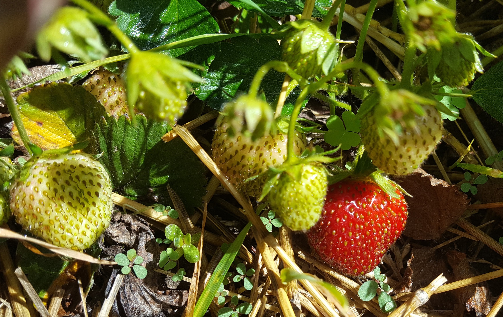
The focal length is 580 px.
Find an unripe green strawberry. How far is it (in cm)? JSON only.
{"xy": [63, 199], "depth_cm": 16.2}
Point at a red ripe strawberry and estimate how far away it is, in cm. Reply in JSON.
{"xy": [357, 225], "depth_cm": 17.7}
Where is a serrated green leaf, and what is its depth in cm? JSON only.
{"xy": [149, 160], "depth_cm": 19.3}
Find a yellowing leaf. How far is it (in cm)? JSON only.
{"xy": [58, 115], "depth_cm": 19.2}
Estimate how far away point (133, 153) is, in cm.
19.2
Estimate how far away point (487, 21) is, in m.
0.223
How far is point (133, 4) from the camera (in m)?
0.190
